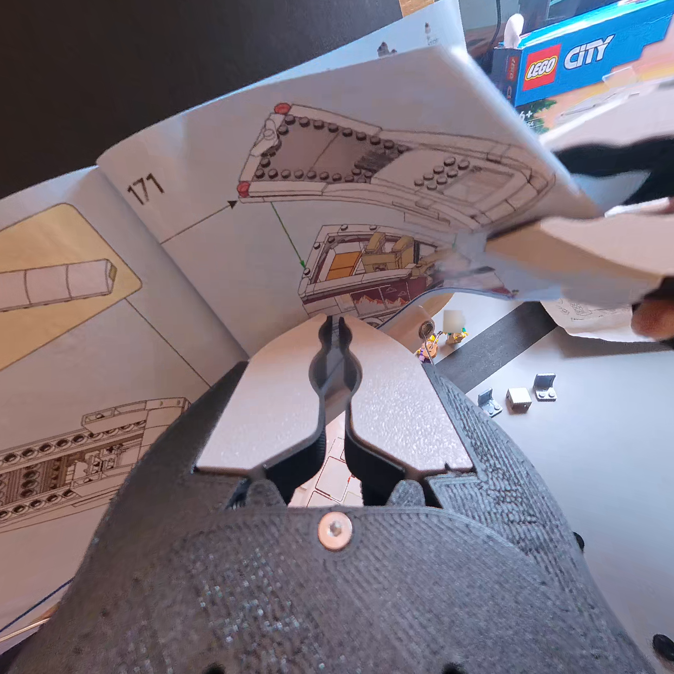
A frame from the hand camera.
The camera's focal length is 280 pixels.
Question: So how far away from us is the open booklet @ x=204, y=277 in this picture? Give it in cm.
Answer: 10.9 centimeters.

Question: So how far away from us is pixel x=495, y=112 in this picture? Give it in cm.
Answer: 8.8 centimeters.

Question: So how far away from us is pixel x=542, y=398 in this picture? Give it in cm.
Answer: 27.7 centimeters.

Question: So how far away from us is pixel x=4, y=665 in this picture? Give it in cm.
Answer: 25.4 centimeters.

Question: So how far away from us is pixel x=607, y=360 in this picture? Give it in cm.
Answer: 28.6 centimeters.

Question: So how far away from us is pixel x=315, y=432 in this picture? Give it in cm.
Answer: 7.2 centimeters.

